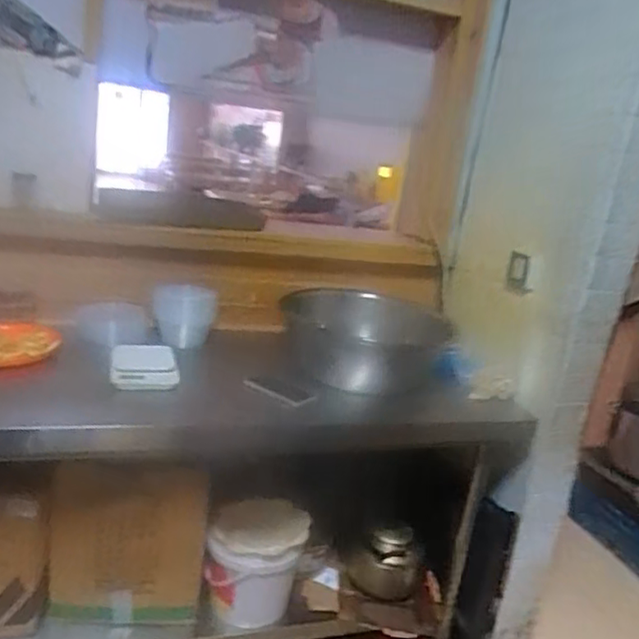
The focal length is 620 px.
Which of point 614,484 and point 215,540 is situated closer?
point 215,540

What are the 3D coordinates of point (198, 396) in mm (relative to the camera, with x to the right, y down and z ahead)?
(-273, 173, 1406)

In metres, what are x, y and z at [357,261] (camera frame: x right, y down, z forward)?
(0.118, -0.178, 1.918)

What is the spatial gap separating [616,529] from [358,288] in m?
1.481

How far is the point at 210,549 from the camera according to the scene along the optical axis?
1.524m

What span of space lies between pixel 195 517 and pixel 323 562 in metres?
0.510

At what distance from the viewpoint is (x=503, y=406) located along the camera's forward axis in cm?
171.7

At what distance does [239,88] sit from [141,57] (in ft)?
1.593

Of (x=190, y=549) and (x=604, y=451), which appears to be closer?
(x=190, y=549)

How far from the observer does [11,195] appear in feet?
5.011

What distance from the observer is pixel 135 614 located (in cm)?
150.2

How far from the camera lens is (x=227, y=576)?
1539mm

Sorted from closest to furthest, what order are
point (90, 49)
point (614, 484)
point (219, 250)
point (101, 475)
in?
1. point (101, 475)
2. point (90, 49)
3. point (219, 250)
4. point (614, 484)

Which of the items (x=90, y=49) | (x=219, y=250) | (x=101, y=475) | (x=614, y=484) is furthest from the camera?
(x=614, y=484)

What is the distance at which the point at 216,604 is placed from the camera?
1.549 m

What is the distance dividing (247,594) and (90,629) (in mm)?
379

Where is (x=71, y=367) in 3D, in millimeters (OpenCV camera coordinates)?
(-590, 114, 1484)

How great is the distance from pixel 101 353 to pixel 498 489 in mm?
1094

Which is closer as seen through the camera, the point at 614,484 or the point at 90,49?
the point at 90,49

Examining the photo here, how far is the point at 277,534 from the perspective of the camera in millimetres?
1565

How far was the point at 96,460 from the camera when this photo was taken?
1.380 metres

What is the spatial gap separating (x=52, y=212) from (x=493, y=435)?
126.4 centimetres

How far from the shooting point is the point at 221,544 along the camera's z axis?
4.995 feet
